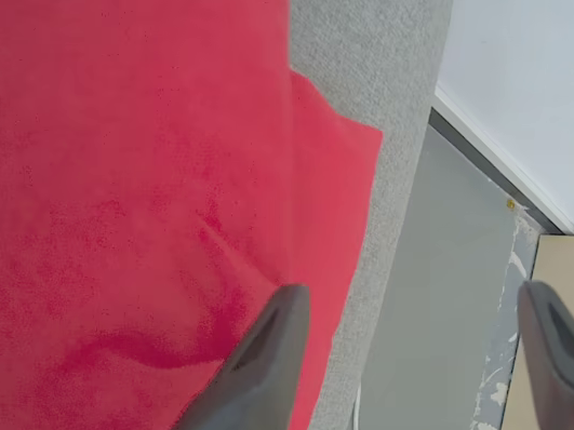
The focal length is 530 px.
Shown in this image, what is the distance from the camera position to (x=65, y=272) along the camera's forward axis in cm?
13.4

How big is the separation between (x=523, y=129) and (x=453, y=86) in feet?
0.387

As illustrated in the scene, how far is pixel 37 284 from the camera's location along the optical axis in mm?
131

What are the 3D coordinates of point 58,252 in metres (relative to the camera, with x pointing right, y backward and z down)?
(-0.049, -0.133, 0.009)

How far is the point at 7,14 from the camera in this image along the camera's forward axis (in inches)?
4.89

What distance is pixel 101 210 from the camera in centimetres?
14.0

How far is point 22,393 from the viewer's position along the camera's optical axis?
130mm

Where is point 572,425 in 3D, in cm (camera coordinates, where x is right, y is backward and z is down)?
(4.2, -6.9, 3.2)

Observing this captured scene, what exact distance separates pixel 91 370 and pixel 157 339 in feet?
0.052

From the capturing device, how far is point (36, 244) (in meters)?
0.131

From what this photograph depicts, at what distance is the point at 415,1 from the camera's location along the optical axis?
0.927ft

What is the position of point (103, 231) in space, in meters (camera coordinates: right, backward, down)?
(-0.042, -0.140, 0.005)

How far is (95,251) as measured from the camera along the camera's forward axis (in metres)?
0.138

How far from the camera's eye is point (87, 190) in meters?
0.138
